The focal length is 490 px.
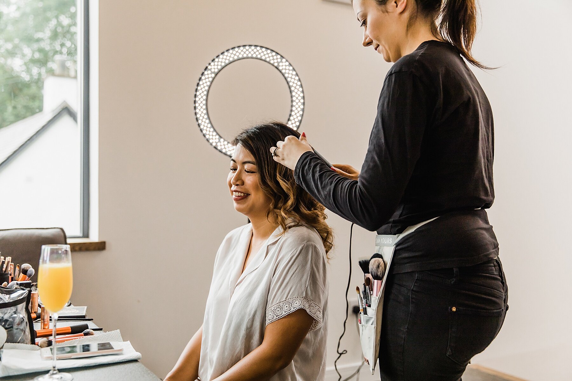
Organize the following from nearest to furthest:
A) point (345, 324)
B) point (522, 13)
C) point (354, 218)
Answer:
point (354, 218) < point (345, 324) < point (522, 13)

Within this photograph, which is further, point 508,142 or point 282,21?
point 508,142

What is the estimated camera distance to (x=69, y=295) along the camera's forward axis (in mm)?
978

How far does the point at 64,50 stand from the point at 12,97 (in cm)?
33

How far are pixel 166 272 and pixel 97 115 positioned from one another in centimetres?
81

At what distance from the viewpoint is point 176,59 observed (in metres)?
2.39

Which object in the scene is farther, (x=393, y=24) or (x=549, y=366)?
(x=549, y=366)

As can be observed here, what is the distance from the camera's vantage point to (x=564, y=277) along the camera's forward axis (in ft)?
11.5

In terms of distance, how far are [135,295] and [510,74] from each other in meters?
2.72

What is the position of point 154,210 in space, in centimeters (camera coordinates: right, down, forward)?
(-63, 10, 236)

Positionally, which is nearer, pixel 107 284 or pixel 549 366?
pixel 107 284

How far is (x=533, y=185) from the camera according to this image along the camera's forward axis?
338 cm

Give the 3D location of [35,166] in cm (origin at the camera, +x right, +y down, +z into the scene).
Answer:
(-119, -11, 234)

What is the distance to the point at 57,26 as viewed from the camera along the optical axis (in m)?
2.37

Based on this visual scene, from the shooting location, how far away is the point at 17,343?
0.99 metres

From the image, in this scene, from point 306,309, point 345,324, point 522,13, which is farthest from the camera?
point 522,13

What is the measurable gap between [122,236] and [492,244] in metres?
1.75

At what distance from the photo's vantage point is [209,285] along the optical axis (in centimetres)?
252

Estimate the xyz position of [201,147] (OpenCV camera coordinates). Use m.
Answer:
(-0.42, -0.21, 2.47)

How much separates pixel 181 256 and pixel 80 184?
0.60 metres

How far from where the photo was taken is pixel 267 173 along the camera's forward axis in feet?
4.79

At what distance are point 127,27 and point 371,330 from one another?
187 cm

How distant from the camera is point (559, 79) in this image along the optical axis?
3.52 meters
